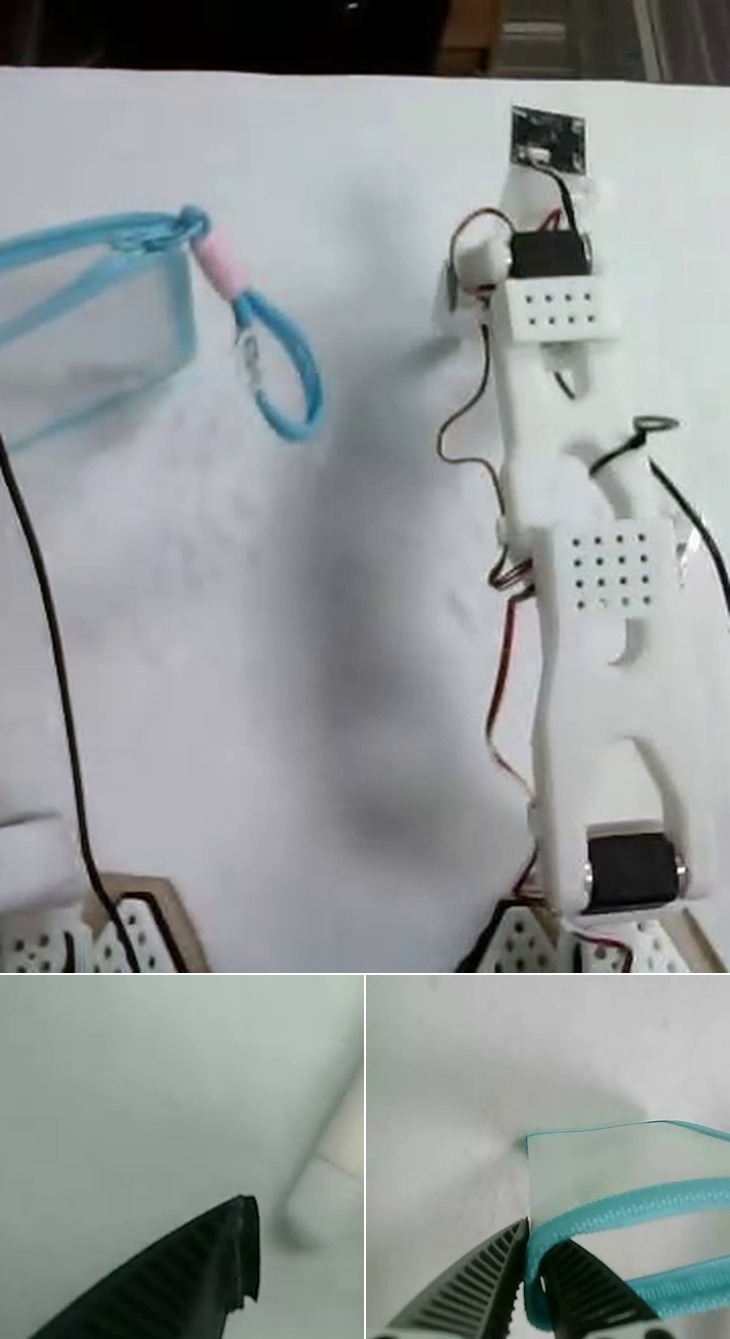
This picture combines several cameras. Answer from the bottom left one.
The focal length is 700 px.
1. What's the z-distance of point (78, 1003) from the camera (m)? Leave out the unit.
0.142
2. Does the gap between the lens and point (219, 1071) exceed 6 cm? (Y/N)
Y
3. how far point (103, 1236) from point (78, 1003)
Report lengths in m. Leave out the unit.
0.046
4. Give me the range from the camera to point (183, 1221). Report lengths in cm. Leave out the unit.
14.1
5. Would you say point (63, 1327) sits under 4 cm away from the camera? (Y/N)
N
